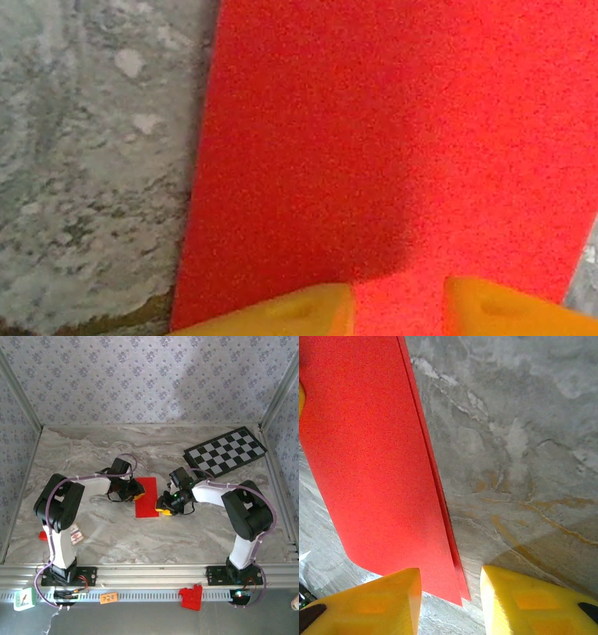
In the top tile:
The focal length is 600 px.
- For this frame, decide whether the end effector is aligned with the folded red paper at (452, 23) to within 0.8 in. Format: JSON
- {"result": false}
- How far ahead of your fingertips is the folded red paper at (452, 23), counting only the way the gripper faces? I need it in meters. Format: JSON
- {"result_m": 0.008}
